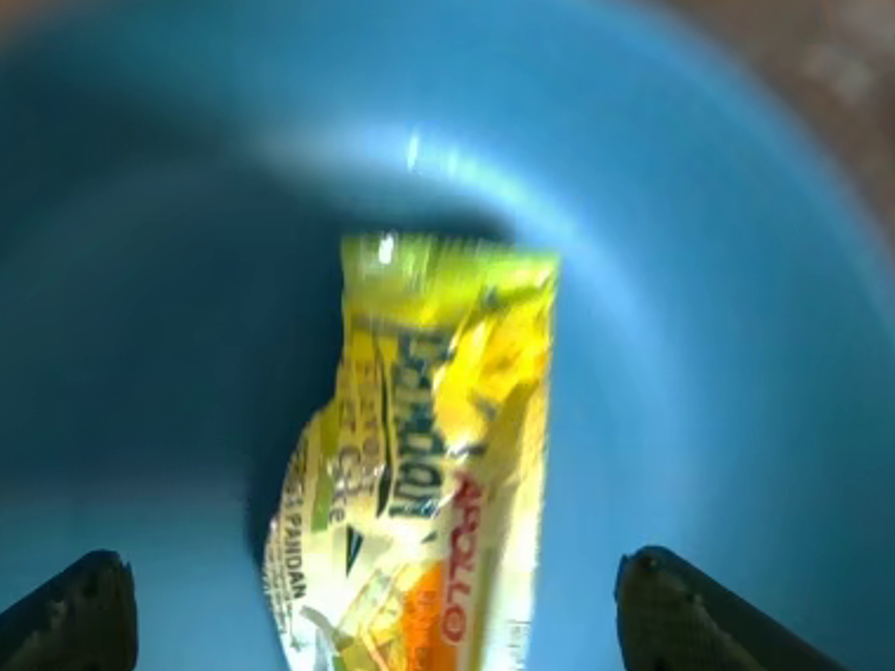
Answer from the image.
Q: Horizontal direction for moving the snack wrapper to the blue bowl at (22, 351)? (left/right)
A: Left
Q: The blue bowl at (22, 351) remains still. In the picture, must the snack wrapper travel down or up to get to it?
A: Up
